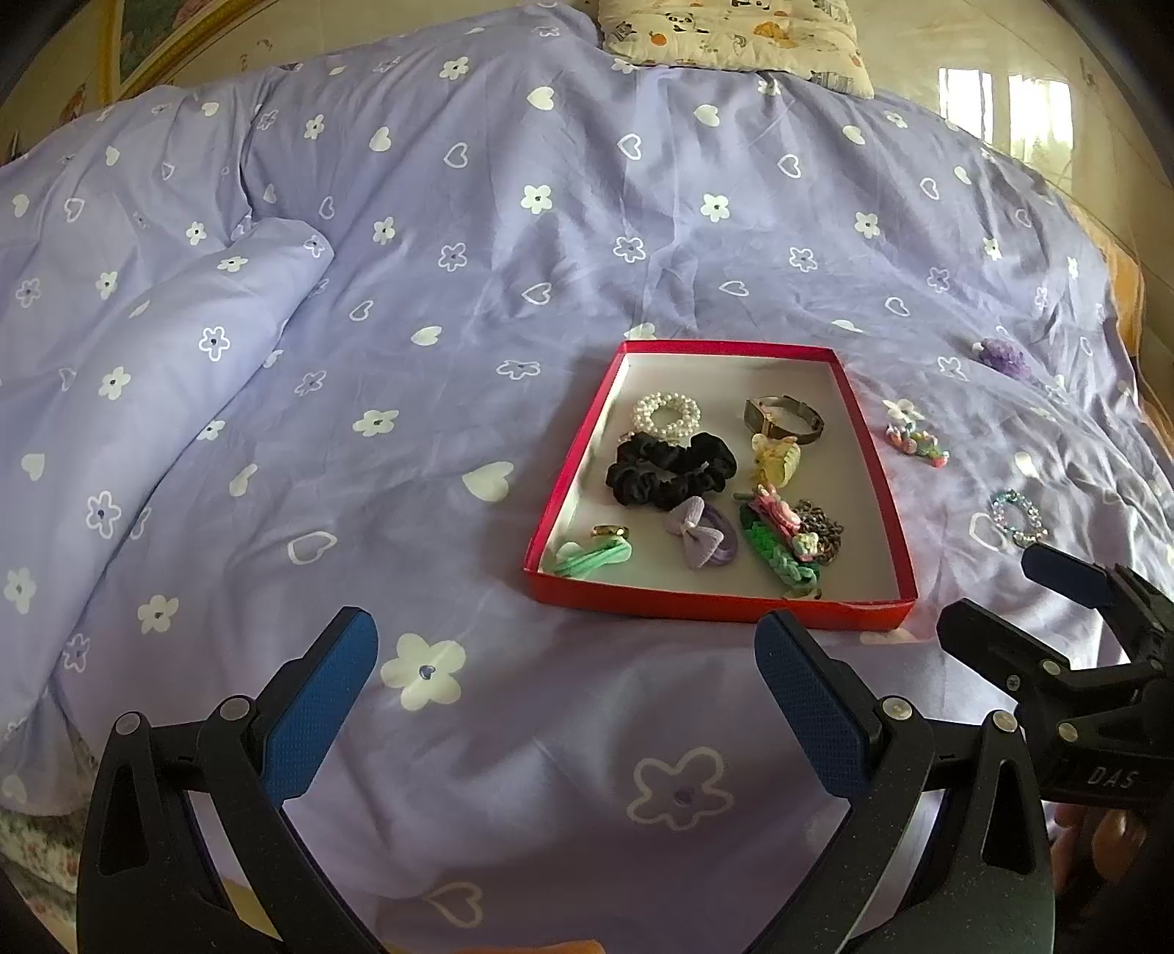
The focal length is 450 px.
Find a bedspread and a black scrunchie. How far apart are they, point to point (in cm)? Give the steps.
Bedspread: pixel (462, 210), depth ≈ 52.1 cm
Black scrunchie: pixel (703, 465), depth ≈ 29.5 cm
Difference across the image ≈ 42.5 cm
Depth difference = 52.1 - 29.5 = 22.6 cm
Straight-line distance = sqrt(difference across the image^2 + depth difference^2) = sqrt(42.5^2 + 22.6^2) = 48.1 cm
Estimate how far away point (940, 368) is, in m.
0.360
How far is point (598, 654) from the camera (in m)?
0.204
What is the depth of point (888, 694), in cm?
13.2
